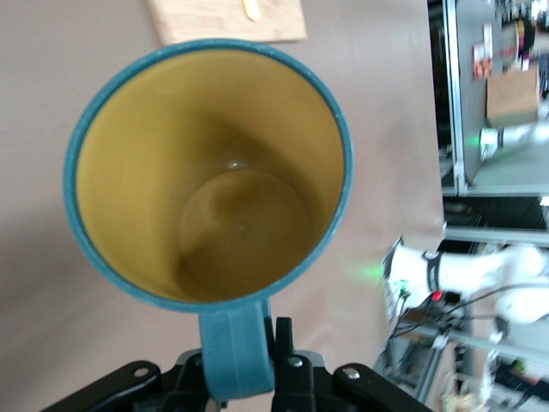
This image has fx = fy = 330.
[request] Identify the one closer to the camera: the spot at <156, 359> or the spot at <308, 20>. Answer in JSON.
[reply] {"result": "spot at <156, 359>"}
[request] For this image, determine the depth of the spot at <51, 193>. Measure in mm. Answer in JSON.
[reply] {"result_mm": 334}
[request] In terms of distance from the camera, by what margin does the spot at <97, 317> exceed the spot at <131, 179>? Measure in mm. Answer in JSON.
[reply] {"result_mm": 259}
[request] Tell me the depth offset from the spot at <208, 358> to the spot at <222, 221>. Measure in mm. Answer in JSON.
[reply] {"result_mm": 64}
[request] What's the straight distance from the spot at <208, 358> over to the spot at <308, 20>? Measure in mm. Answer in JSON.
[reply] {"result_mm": 733}
